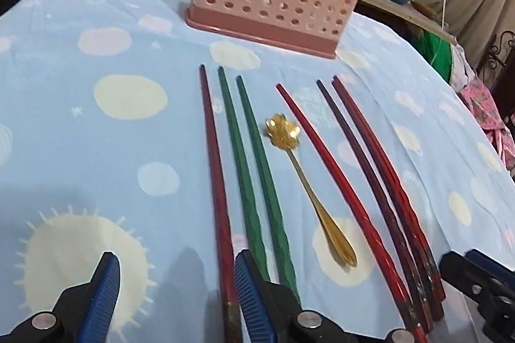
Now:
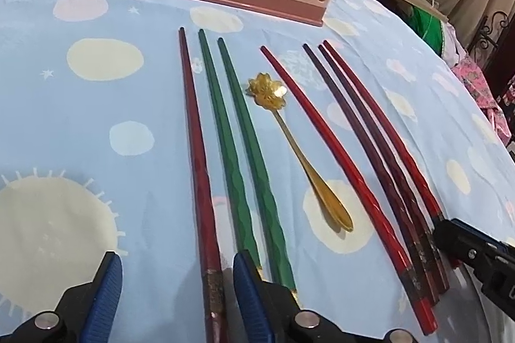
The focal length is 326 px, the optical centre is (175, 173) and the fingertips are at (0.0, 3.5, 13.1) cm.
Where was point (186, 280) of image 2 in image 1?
[208, 312]
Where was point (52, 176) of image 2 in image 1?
[87, 214]
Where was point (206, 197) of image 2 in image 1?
[226, 236]
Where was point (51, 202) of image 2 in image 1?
[87, 238]
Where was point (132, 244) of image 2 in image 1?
[161, 277]
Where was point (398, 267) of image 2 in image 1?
[397, 298]
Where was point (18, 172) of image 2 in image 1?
[54, 208]
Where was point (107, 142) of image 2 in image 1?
[135, 182]
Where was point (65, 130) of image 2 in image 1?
[96, 168]
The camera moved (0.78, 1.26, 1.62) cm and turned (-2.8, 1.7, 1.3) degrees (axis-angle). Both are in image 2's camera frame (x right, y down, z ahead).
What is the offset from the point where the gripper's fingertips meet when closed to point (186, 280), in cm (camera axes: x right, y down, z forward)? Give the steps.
Same point in image 1: (208, 312)
Lens distortion: too large to triangulate
Depth ≈ 12.7 cm
Right of the camera ≈ 0.4 cm
Down from the camera ≈ 4.4 cm
Offset = (right, down, depth) − fingertips = (0.4, 4.4, 12.7) − (0.0, 3.5, 13.1) = (0.4, 0.9, -0.4) cm
If I closed now, would that point be between the fingertips? yes
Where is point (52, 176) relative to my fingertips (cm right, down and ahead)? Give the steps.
Same point in image 1: (87, 214)
Lens distortion: too large to triangulate
Depth ≈ 14.7 cm
Right of the camera ≈ -5.9 cm
Down from the camera ≈ 0.1 cm
Offset = (right, down, depth) − fingertips = (-5.9, 0.1, 14.7) − (0.0, 3.5, 13.1) = (-5.9, -3.4, 1.6) cm
If I closed now, would that point be between the fingertips? no
